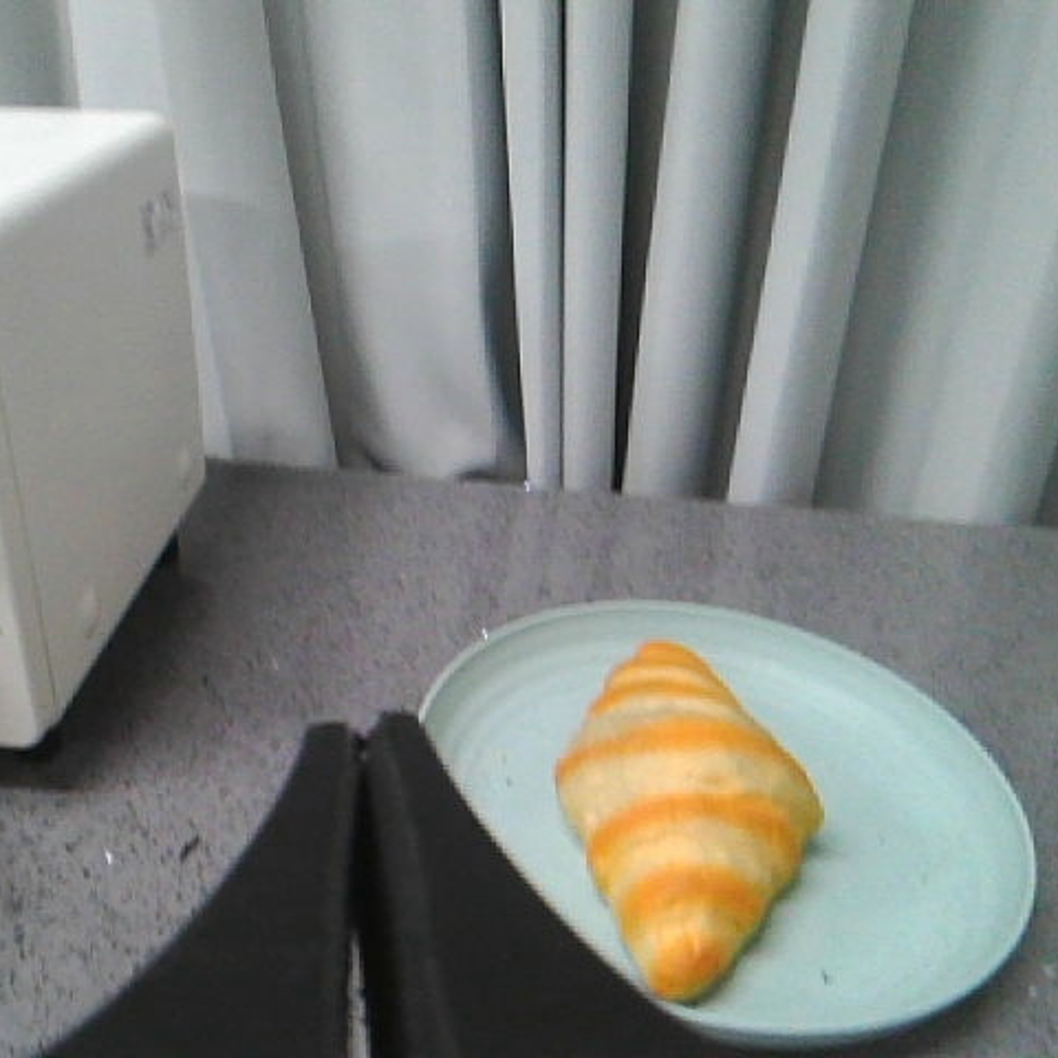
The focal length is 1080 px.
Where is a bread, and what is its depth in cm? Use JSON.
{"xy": [697, 816], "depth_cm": 33.2}
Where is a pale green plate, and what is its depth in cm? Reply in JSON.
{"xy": [907, 904], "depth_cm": 34.8}
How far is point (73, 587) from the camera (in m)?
0.40
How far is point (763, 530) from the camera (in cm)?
57.3
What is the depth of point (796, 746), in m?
0.41
